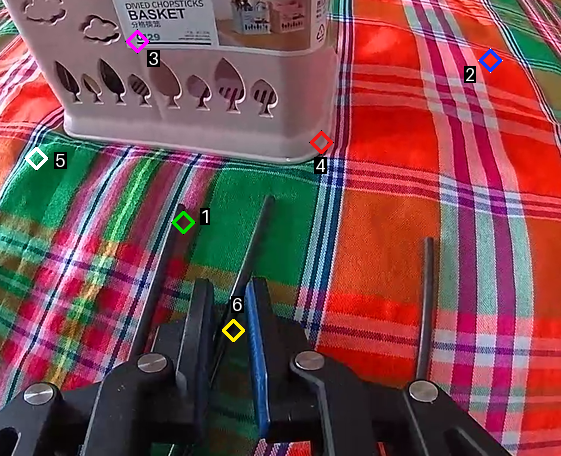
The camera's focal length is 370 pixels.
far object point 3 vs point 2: Point 2
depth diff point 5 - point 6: 0.04 m
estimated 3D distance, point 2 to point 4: 0.15 m
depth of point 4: 0.16 m
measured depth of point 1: 0.15 m
